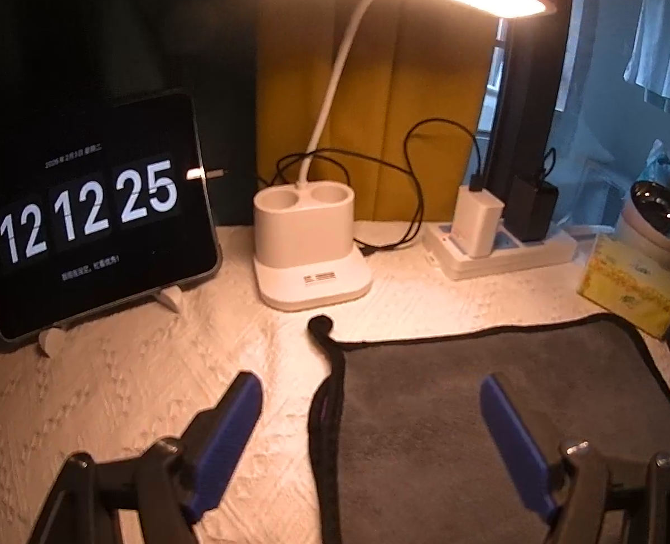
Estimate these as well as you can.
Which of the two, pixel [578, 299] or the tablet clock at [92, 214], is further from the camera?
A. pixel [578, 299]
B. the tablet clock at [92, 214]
A
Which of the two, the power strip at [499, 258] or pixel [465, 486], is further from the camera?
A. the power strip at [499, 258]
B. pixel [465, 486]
A
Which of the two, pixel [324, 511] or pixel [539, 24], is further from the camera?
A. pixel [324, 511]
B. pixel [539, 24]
B
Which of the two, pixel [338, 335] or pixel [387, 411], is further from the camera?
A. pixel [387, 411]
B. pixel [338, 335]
B
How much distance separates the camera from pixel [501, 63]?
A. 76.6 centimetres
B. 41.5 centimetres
B
